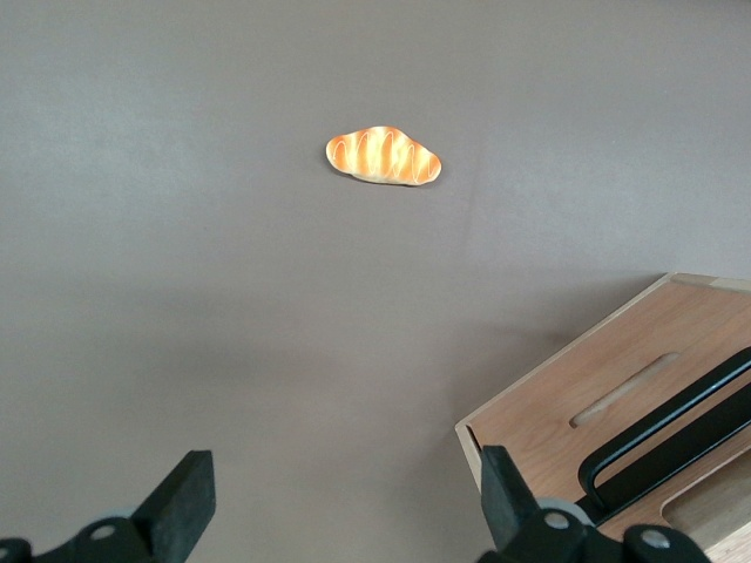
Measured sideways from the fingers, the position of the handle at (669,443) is 21.9 centimeters to the right.
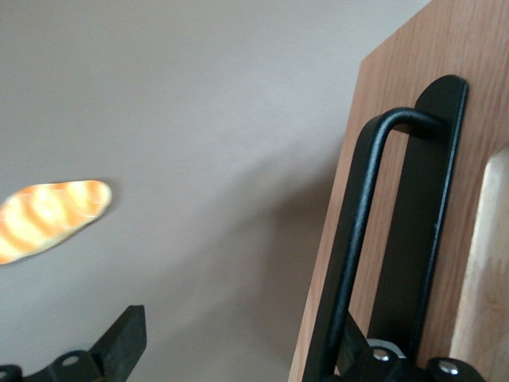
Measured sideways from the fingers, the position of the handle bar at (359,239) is 5.0 centimeters to the right.
